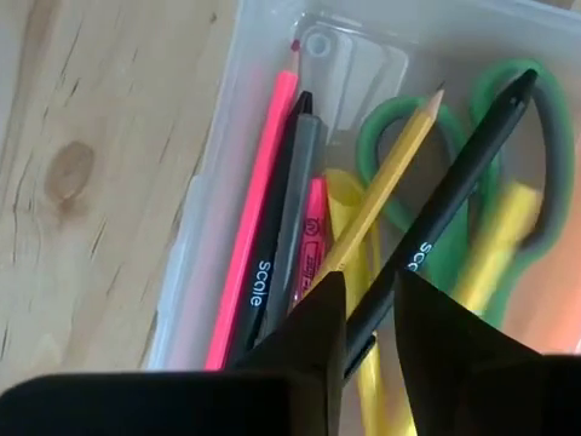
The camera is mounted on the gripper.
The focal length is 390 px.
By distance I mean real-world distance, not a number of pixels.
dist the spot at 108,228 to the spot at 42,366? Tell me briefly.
Approximately 0.071m.
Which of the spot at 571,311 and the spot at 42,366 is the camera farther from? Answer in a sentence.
The spot at 42,366 is the more distant one.
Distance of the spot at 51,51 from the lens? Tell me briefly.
0.161m.
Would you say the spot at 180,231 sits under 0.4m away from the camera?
yes
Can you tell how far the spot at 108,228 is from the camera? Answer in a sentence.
Its depth is about 0.168m.
